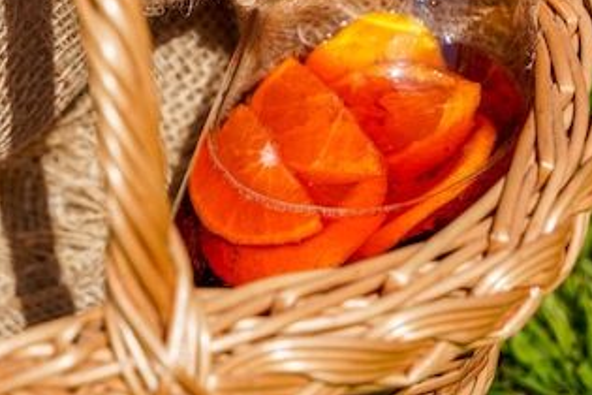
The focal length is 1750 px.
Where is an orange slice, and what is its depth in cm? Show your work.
Position in the image: (307, 249)
Edges: (217, 273), (384, 198)
Apparent span = sqrt((384 - 217)^2 + (273 - 198)^2) = 183 px
Actual span ≈ 6.1 cm
Distance from the camera = focal length * actual span / apparent span = 1750 * 6.1 / 183 = 58.3 cm
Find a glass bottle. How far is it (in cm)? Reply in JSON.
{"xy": [393, 29], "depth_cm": 60.0}
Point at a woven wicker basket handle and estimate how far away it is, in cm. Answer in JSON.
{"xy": [96, 4], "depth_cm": 49.9}
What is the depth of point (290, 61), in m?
0.614
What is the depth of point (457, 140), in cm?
59.3
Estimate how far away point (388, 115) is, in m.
0.588
